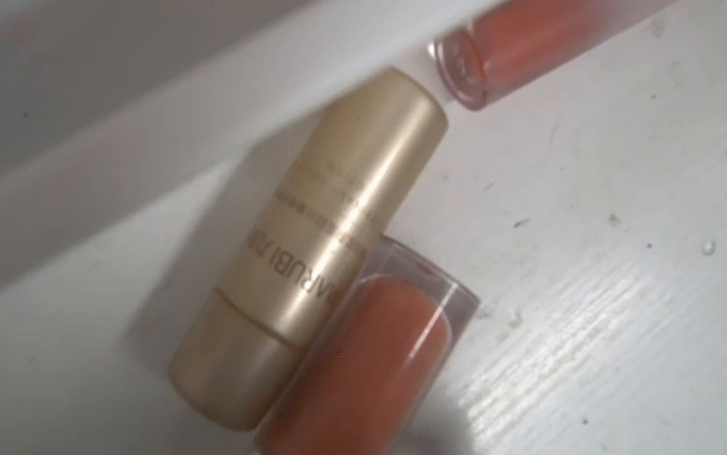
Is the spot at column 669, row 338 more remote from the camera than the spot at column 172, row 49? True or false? true
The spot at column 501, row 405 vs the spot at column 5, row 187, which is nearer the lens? the spot at column 5, row 187
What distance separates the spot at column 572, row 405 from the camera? 11 cm
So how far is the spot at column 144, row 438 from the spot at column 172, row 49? 7 cm
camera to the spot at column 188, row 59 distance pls 10 cm
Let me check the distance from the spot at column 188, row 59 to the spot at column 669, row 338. 12 cm
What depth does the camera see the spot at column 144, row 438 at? 10 cm
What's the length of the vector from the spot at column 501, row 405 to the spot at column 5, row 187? 11 cm
